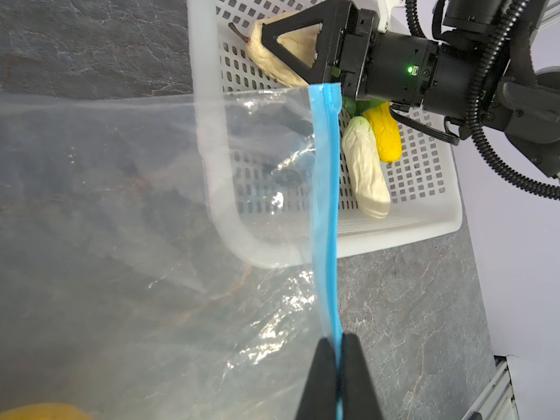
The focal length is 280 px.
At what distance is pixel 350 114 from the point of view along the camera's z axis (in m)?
0.379

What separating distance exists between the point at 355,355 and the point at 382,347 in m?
0.338

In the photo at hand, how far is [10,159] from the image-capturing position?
0.206m

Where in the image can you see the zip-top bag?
(133, 215)

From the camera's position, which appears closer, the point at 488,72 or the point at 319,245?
the point at 319,245

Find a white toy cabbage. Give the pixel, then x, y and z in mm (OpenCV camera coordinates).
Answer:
[363,170], at (107, -46, 342)

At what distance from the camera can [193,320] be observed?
0.812ft

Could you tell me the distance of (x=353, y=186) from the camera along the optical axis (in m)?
0.353

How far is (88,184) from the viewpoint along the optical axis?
0.738ft

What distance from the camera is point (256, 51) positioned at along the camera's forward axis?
265mm

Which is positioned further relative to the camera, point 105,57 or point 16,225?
point 105,57

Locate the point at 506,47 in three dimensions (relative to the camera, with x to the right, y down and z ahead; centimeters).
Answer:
(17.1, -11.5, 18.1)

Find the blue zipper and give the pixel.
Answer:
[327, 205]

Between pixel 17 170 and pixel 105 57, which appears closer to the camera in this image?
pixel 17 170

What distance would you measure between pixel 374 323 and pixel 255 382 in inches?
6.97

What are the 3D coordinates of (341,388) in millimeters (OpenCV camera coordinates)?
(16, 41, 71)

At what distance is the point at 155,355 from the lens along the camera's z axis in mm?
230

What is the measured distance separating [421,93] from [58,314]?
29.7 cm

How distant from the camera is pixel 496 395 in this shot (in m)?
0.544

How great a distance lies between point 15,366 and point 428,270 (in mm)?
494
